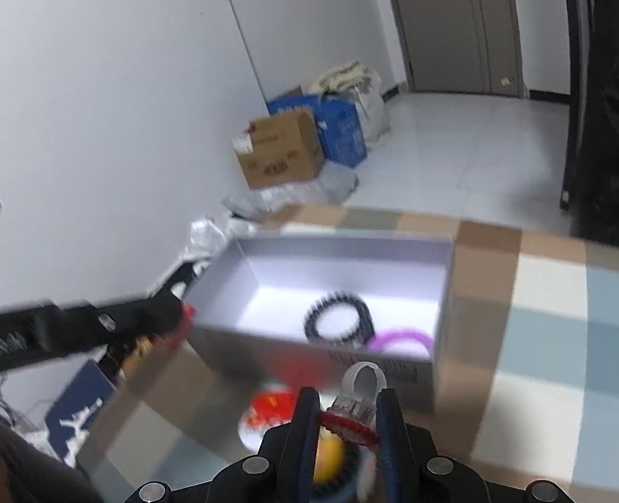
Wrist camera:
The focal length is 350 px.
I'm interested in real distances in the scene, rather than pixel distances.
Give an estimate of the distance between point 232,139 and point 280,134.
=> ~24.2 centimetres
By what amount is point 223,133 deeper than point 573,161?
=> ~43.0 centimetres
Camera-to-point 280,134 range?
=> ~110.2 centimetres
